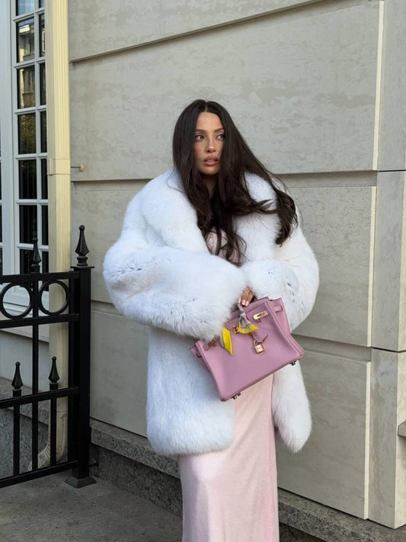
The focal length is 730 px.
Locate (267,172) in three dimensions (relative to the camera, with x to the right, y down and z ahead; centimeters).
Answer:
(27, -41, 304)

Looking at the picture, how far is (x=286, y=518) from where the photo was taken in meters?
3.58

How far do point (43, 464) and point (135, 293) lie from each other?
2.59 metres

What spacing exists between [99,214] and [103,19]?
1230mm

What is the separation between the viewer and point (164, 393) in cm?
287

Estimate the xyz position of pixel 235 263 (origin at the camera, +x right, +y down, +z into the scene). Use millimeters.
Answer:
(132, -31, 2930)

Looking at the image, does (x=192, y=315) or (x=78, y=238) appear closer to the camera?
(x=192, y=315)

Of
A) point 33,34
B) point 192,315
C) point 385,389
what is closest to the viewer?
point 192,315

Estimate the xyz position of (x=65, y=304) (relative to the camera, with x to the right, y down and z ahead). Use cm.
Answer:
(-85, 21, 450)

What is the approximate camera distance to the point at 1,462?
579cm

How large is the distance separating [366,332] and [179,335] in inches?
36.1

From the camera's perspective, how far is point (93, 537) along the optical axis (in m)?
3.98

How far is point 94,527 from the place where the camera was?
13.4ft

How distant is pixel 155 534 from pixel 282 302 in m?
1.95

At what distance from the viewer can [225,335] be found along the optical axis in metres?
2.63

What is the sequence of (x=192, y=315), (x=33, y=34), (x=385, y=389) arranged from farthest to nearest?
(x=33, y=34) → (x=385, y=389) → (x=192, y=315)

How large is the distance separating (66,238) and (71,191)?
0.33 metres

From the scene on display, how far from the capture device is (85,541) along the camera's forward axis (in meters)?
3.93

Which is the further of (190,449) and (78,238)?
(78,238)

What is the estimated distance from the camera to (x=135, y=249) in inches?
117

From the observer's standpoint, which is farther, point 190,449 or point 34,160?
point 34,160

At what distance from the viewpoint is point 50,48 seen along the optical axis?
15.7ft

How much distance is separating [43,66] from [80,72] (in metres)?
0.83
